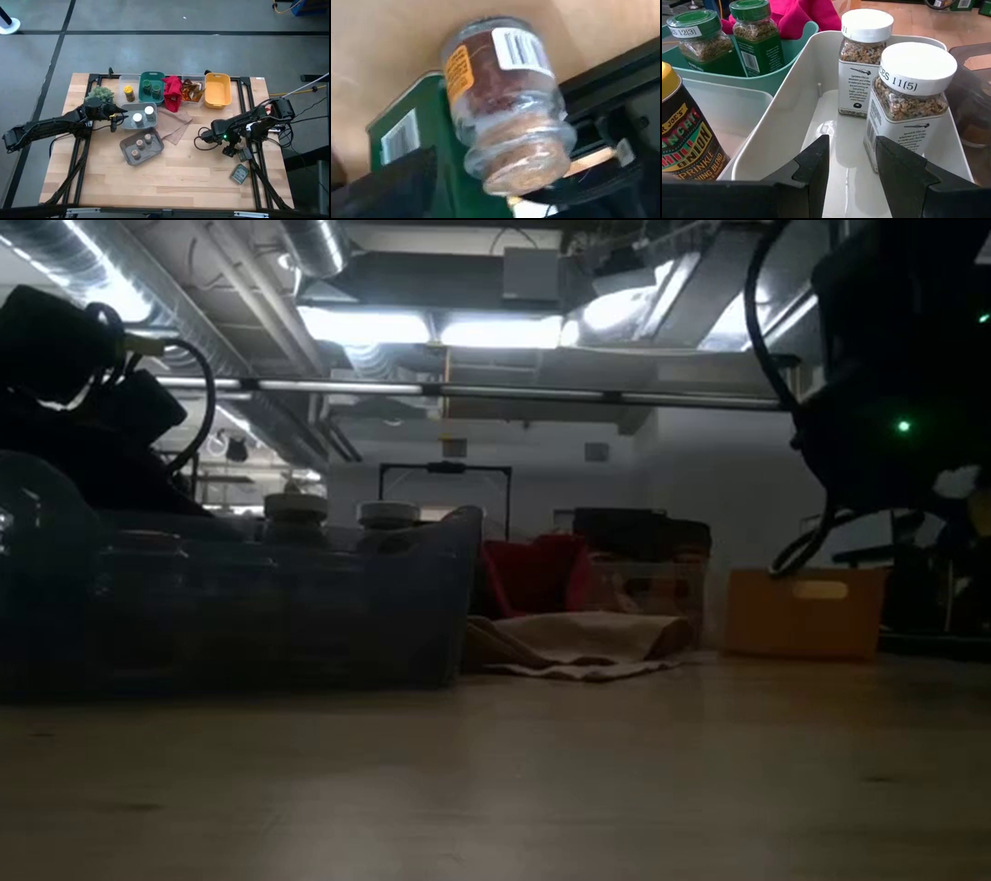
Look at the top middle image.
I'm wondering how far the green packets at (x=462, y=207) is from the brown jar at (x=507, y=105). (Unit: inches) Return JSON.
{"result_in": 1.6}
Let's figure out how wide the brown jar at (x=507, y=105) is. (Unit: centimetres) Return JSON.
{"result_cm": 3.9}
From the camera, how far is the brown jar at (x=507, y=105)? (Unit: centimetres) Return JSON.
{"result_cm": 10.3}
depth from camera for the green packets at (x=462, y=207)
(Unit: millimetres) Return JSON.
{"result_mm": 110}
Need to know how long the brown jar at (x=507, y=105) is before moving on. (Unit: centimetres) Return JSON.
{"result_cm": 6.6}
